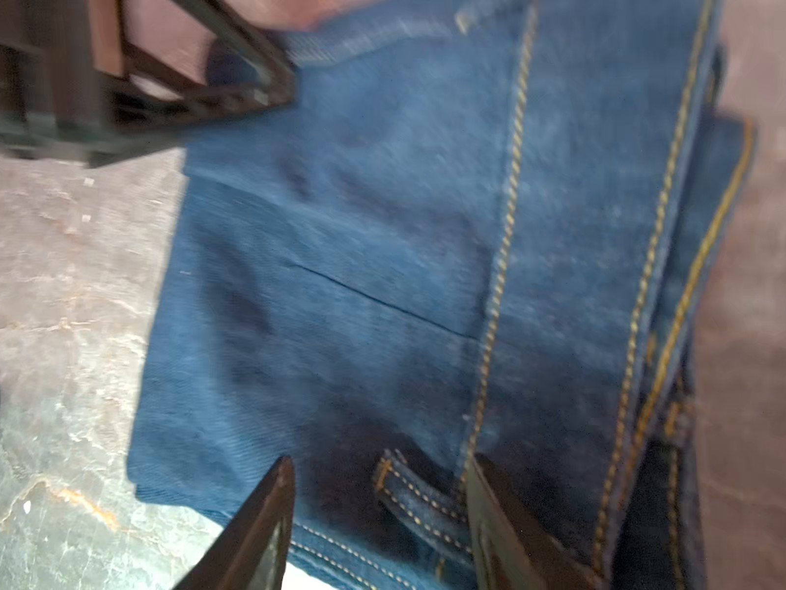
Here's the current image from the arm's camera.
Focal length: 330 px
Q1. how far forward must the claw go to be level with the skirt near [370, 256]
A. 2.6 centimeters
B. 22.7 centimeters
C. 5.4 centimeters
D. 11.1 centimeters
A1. C.

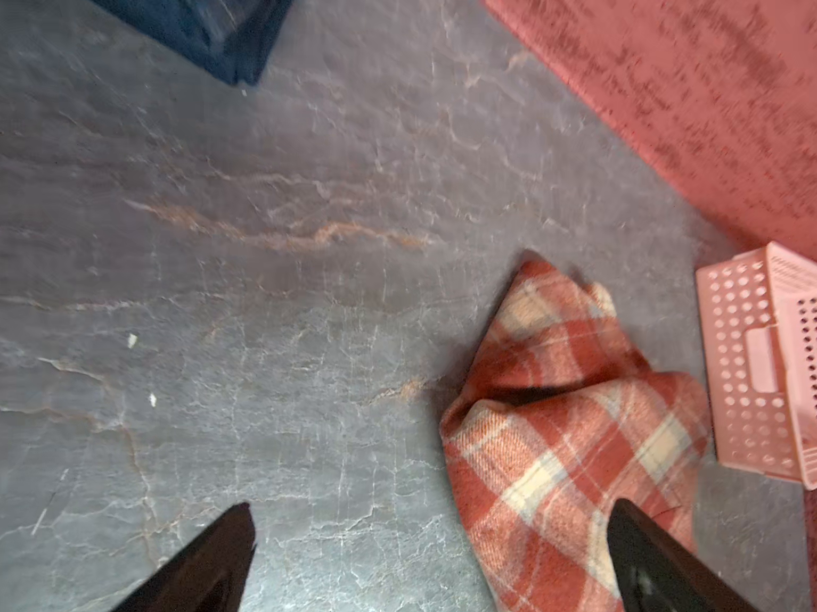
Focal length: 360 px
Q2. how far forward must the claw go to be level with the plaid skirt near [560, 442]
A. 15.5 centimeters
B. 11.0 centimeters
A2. B.

